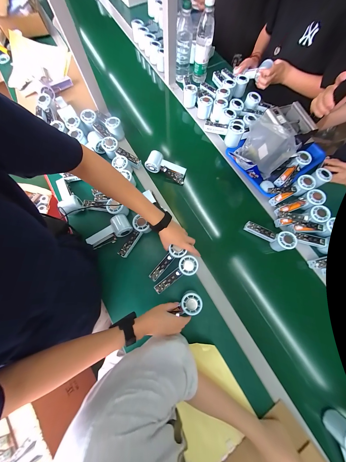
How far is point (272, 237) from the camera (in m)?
0.48
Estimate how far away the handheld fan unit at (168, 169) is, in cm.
57.7
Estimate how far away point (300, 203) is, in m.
0.51
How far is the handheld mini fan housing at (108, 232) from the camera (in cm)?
51.4
